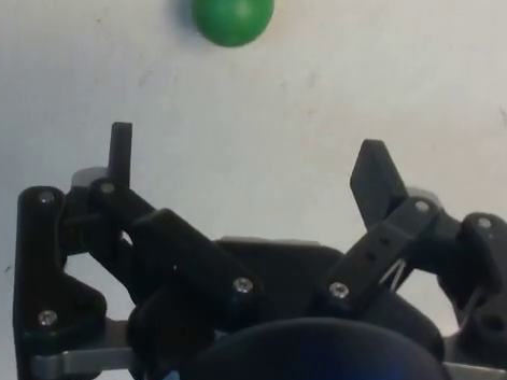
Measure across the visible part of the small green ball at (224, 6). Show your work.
True size ~ 4.3 cm
Edges: (188, 6), (273, 6)
Size in the image = 273 - 188 = 85 px
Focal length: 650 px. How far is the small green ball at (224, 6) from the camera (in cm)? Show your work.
Depth = focal length * true size / size in the image = 650 * 4.3 / 85 = 32.9 cm
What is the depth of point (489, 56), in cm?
39.1
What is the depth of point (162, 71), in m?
0.386
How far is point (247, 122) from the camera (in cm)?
41.0
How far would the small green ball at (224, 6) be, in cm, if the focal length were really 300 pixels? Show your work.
Depth = focal length * true size / size in the image = 300 * 4.3 / 85 = 15.2 cm
